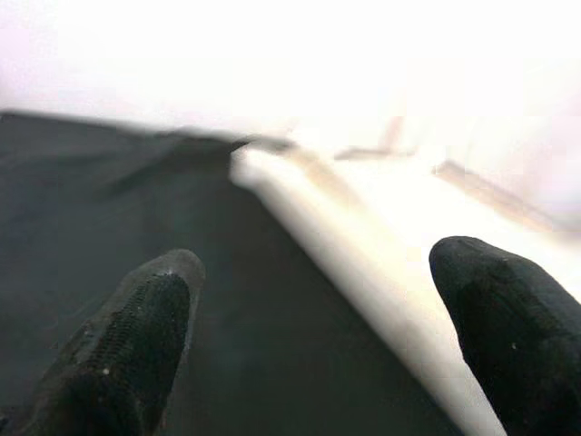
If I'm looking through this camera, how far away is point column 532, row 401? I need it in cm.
6.3
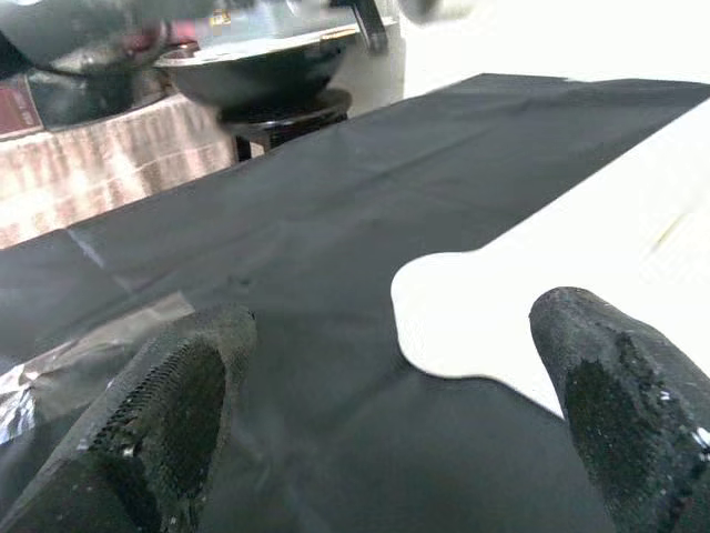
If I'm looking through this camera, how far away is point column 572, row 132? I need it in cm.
43.0
